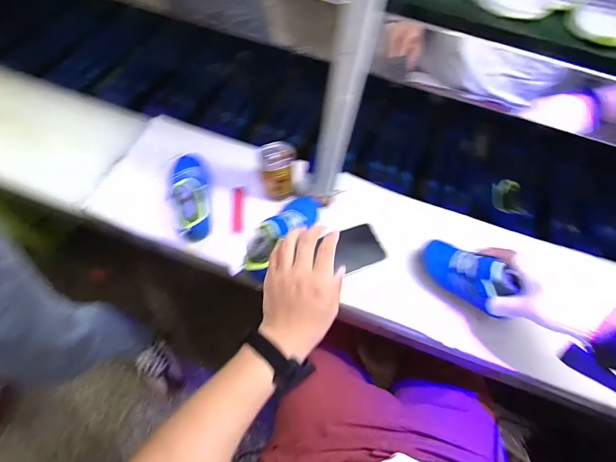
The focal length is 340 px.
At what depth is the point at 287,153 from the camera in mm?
570

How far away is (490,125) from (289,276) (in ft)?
2.21

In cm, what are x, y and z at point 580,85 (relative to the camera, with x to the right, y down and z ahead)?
(53.4, -28.5, 65.4)

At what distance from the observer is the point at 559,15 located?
45.8 cm

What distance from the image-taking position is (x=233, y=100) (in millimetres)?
938

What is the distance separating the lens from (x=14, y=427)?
1.01 meters

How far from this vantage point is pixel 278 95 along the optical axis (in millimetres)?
953

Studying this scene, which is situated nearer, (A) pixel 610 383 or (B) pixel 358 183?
(A) pixel 610 383

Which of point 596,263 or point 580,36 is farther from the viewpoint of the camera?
point 596,263

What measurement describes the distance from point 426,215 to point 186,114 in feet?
1.99

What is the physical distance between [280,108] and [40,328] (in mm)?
740

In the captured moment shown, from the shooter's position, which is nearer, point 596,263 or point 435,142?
point 596,263

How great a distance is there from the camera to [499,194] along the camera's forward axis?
70.5 cm

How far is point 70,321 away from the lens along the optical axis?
645mm

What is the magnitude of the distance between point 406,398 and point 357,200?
0.37 metres

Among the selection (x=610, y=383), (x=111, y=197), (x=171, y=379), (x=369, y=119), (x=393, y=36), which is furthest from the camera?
(x=171, y=379)

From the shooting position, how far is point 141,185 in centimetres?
62.4

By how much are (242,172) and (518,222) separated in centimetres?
57.1

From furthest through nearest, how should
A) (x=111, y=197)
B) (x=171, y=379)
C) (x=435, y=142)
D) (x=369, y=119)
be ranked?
(x=171, y=379) → (x=369, y=119) → (x=435, y=142) → (x=111, y=197)

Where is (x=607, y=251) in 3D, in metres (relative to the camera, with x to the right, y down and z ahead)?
(0.628, 0.043, 0.707)

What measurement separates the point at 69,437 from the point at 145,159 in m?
0.93

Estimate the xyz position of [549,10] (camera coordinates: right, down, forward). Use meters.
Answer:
(0.331, -0.302, 0.455)

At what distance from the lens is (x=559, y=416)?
71.7cm
